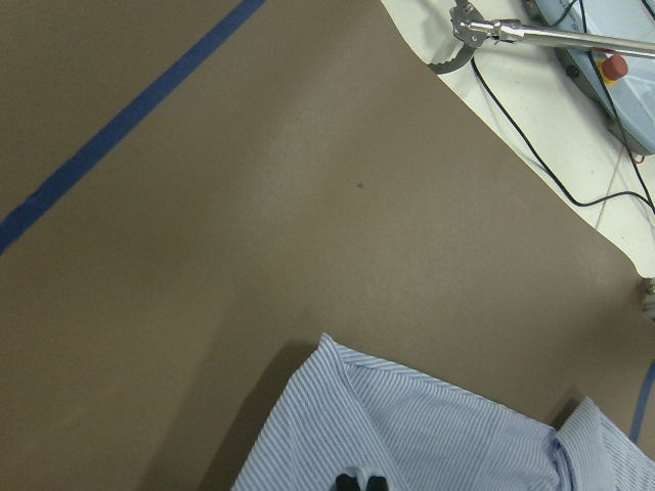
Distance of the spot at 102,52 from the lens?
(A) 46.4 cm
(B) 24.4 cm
B

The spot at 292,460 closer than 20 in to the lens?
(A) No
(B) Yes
B

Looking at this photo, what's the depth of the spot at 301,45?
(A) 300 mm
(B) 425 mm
A

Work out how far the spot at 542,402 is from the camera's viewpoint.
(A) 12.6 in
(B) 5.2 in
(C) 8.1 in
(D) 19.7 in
A

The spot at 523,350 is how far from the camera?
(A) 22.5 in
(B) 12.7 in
B

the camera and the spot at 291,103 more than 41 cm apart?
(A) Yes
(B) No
B

